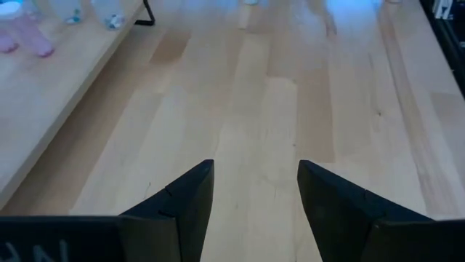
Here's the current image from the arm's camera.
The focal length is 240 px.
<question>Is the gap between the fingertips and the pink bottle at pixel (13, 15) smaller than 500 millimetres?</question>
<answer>Yes.</answer>
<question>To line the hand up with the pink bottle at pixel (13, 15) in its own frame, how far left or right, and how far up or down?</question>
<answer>265 millimetres to the left, 91 millimetres up.</answer>
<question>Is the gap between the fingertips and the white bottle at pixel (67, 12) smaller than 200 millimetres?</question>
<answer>No.</answer>
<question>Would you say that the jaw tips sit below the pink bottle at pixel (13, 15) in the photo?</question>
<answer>Yes.</answer>
